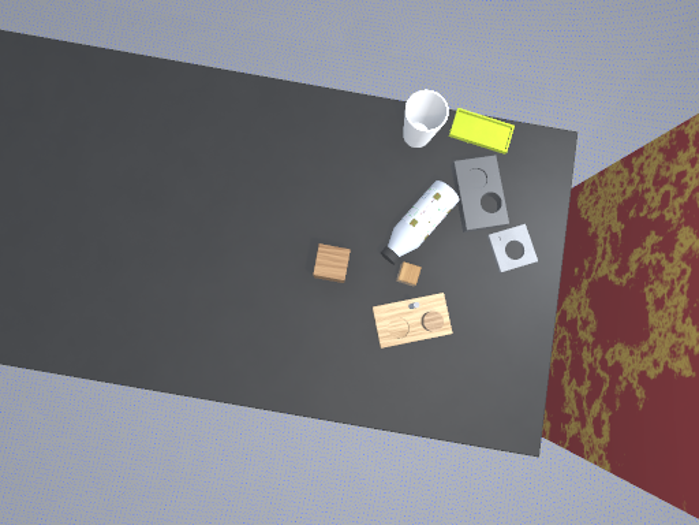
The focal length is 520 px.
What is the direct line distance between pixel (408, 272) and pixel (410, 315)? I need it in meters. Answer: 0.07
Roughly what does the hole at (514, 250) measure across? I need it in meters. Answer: 0.03
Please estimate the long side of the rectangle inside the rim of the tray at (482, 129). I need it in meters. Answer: 0.09
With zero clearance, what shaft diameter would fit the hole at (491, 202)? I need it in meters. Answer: 0.04
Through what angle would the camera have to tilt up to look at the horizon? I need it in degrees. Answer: 83
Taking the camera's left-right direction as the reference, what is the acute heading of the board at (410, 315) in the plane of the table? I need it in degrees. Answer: 11
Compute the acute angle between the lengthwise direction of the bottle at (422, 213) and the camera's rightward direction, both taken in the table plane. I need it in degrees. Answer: 48
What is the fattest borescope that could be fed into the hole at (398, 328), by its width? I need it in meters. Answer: 0.03
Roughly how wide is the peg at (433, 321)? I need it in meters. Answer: 0.03
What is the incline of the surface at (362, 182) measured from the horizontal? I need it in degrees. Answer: 0
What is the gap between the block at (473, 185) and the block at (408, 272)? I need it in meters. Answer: 0.10
